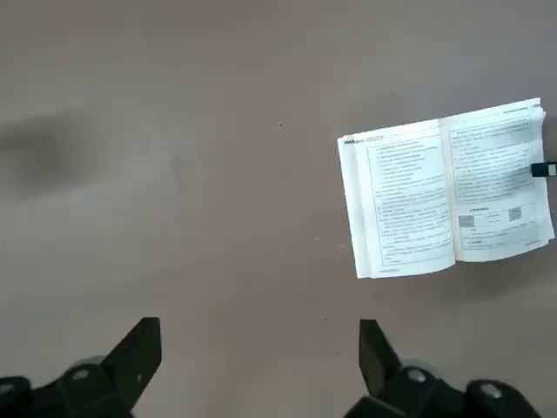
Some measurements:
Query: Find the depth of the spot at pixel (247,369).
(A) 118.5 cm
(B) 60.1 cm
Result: B
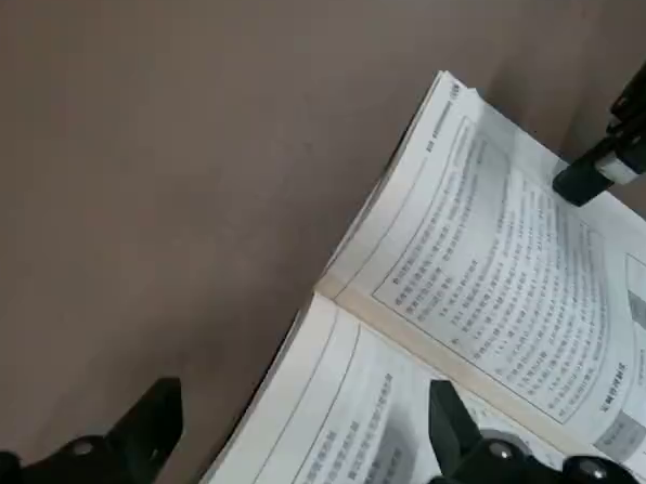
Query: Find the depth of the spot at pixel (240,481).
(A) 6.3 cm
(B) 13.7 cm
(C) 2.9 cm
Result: B
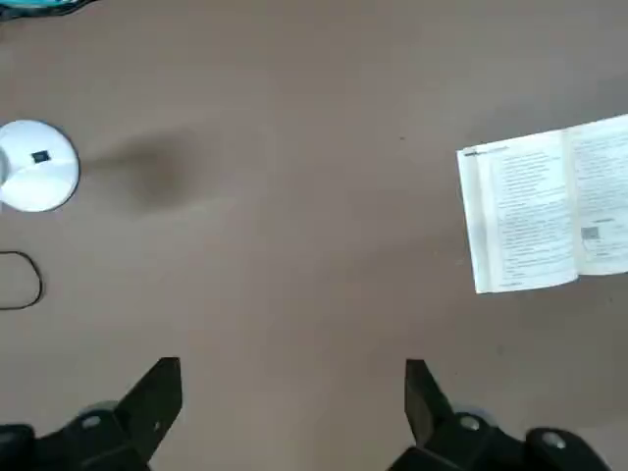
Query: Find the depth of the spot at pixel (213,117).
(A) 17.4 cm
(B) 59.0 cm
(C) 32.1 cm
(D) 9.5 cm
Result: B
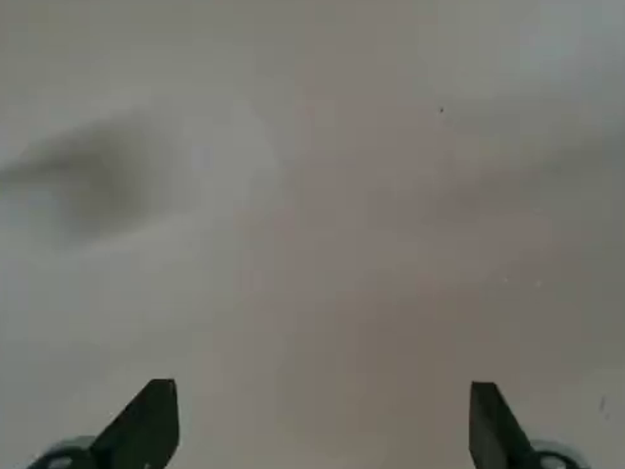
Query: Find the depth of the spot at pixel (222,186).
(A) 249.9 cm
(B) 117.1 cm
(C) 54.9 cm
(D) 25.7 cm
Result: C
